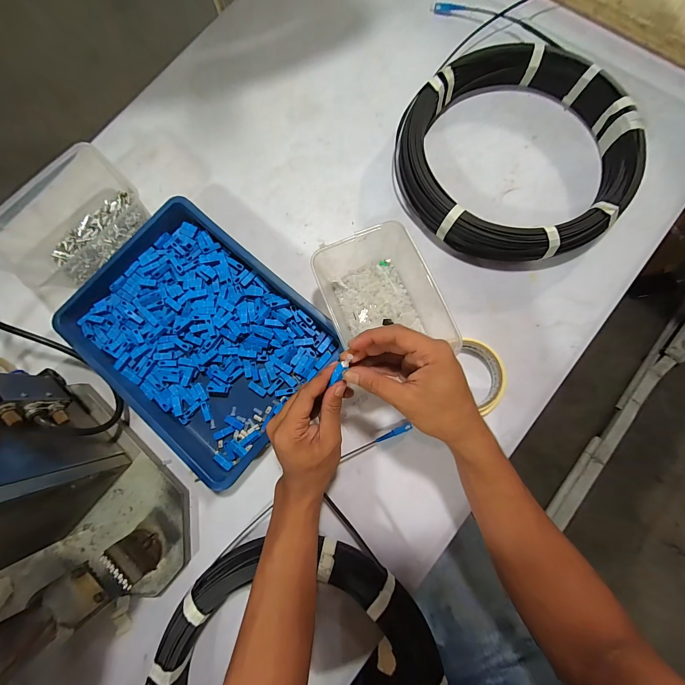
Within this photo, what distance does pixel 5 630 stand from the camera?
0.211m

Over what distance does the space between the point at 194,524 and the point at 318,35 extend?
736 millimetres

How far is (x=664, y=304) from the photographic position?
108.8 centimetres

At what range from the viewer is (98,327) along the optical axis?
1.299ft

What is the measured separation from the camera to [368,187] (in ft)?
1.418

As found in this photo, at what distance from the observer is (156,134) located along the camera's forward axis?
0.460 m

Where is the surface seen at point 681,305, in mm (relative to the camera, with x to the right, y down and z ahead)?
(1219, -132, 1074)

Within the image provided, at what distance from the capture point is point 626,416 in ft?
3.349

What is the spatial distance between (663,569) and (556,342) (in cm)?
121.7

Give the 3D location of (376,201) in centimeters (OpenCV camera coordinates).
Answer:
(4.9, -20.2, 42.7)

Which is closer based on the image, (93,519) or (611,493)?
(93,519)

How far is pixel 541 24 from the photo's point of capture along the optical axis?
1.525 ft

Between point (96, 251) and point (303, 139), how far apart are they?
0.339 m

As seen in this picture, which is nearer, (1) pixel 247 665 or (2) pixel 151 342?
(1) pixel 247 665

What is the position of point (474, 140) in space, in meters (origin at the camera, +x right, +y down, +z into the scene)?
(0.192, -0.293, 0.433)

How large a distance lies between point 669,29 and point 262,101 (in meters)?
0.586

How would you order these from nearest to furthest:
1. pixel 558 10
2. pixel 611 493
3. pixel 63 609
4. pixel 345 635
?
pixel 63 609 < pixel 345 635 < pixel 558 10 < pixel 611 493

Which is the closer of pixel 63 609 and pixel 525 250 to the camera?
pixel 63 609

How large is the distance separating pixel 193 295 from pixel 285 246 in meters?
0.142

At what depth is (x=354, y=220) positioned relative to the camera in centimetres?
42.6

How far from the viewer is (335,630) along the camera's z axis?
1.109ft

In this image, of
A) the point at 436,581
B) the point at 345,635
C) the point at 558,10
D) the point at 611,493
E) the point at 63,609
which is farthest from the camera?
the point at 611,493

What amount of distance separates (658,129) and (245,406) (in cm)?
67.4
